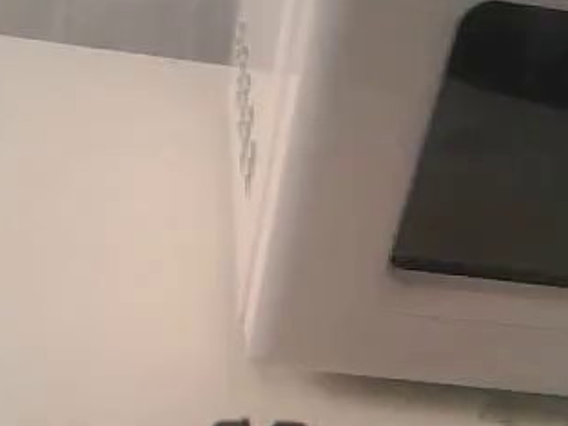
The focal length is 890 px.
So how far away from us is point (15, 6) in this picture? It's roughly 785mm from the lens.
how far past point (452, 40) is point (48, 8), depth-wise 474mm, approximately.
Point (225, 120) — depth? 681mm.
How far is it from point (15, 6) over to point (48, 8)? Close to 28mm.
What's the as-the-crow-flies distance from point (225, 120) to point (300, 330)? The distance is about 315mm.
